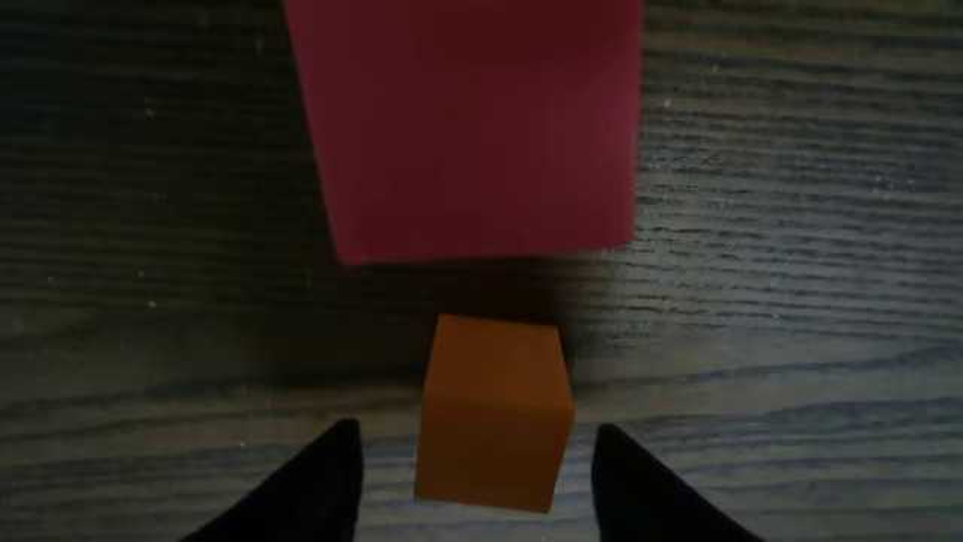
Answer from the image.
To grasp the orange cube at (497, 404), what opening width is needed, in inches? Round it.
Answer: 1 in
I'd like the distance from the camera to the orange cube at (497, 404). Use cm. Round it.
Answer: 8 cm
